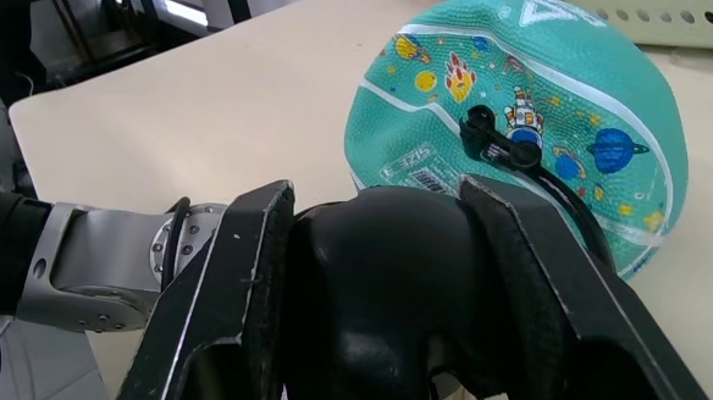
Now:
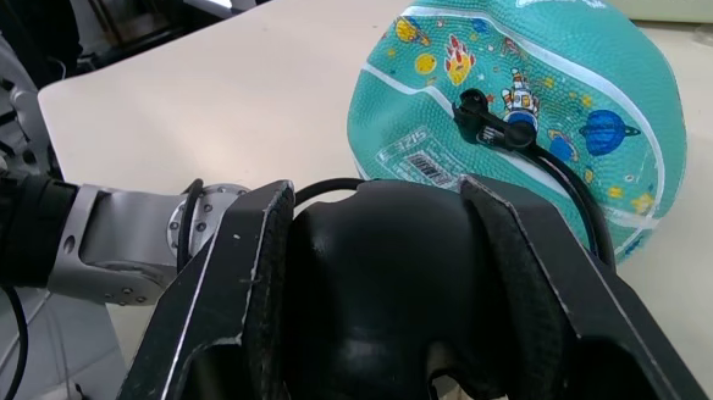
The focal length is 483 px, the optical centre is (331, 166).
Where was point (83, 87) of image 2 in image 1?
[55, 103]
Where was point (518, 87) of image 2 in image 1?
[520, 104]
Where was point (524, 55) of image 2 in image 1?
[529, 73]
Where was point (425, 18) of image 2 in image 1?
[425, 36]
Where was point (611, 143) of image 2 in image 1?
[620, 161]
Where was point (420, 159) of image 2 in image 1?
[425, 175]
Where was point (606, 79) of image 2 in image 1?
[613, 98]
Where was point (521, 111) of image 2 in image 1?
[525, 128]
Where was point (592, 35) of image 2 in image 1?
[597, 54]
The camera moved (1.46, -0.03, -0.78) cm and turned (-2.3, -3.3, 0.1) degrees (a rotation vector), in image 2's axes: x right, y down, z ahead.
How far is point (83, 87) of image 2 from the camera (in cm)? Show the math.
In image 1: (55, 103)
Lens distortion: small
With the camera's turn undone = (55, 103) rotated by (2.3, 3.3, -0.1) degrees = (89, 86)
Parallax in x = 89 - 83 = 6 px, too small to triangulate
Depth ≈ 65.3 cm
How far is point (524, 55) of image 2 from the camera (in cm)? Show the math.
In image 1: (529, 73)
Lens distortion: small
With the camera's turn undone = (529, 73) rotated by (2.3, 3.3, -0.1) degrees = (564, 50)
Parallax in x = 564 - 524 = 40 px
Pixels from centre = 564 - 331 = 233 px
Depth = (focal length * move right - pixels from centre * move ahead) / parallax = (483 * 1.46 - 233 * (-0.78)) / 40 = (705.18 - (-181.74)) / 40 = 886.92 / 40 = 22.2 cm
